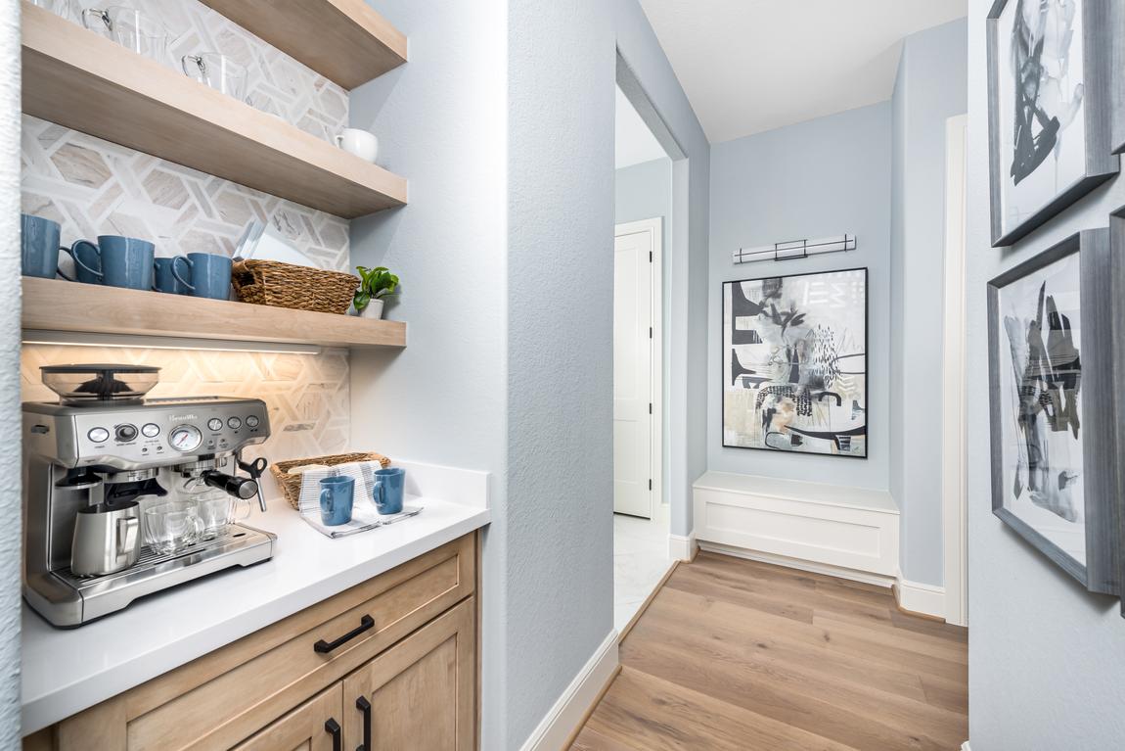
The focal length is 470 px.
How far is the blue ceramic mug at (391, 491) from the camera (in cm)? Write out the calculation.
Endpoints: (389, 466), (387, 515)
Physical size ≈ 12.3 cm
Size in pixels = √((389 − 387)² + (515 − 466)²) = 49 px
Depth = focal length × physical size ÷ size in pixels = 470 × 12.3 ÷ 49 = 118.0 cm
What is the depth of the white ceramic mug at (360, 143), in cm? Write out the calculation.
Endpoints: (337, 136), (377, 155)
Physical size ≈ 13.0 cm
Size in pixels = √((377 − 337)² + (155 − 136)²) = 44 px
Depth = focal length × physical size ÷ size in pixels = 470 × 13.0 ÷ 44 = 138.9 cm
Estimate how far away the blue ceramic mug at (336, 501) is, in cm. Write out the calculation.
Endpoints: (336, 475), (336, 526)
Physical size ≈ 12.0 cm
Size in pixels = 526 − 475 = 51 px
Depth = focal length × physical size ÷ size in pixels = 470 × 12.0 ÷ 51 = 110.6 cm
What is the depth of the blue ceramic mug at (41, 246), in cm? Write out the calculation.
Endpoints: (41, 216), (41, 277)
Physical size ≈ 10.4 cm
Size in pixels = 277 − 216 = 61 px
Depth = focal length × physical size ÷ size in pixels = 470 × 10.4 ÷ 61 = 80.1 cm
